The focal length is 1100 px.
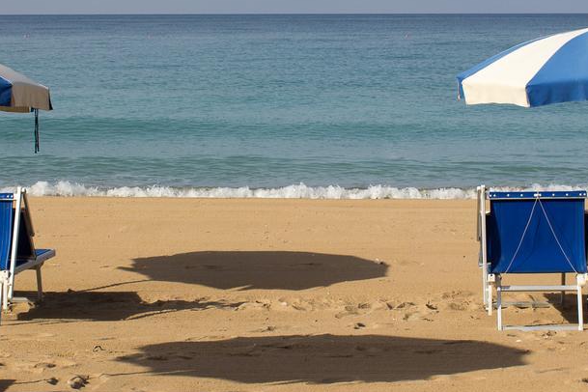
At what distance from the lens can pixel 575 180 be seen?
18475 millimetres

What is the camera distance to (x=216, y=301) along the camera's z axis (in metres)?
8.18

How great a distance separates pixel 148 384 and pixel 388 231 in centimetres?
590

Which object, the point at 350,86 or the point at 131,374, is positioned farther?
the point at 350,86

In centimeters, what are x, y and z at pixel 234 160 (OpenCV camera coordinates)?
(-117, -69, 2130)

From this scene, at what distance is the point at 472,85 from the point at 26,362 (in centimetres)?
333

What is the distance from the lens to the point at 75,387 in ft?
18.4

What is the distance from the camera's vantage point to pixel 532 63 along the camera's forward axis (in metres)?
7.02

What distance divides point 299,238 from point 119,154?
11570 millimetres

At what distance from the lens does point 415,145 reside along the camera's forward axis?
76.6 feet

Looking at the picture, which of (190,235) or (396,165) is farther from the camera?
(396,165)

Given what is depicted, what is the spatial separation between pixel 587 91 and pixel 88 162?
15322mm

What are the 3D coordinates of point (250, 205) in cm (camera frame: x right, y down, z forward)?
(-53, 11, 1335)

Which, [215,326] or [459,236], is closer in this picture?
[215,326]

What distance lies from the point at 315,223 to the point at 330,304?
3.88 metres

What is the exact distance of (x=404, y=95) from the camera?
34845 mm

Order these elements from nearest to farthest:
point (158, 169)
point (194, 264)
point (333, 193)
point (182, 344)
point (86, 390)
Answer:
point (86, 390)
point (182, 344)
point (194, 264)
point (333, 193)
point (158, 169)

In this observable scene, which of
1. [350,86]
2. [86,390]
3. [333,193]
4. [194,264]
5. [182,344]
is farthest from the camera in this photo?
[350,86]

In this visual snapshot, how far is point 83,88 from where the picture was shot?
37297 millimetres

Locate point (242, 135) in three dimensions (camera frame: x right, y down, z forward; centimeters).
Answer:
(-118, -139, 2528)

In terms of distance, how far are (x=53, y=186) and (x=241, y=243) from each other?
6.82m

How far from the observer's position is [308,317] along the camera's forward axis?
25.0ft

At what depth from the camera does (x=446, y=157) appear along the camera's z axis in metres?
21.4
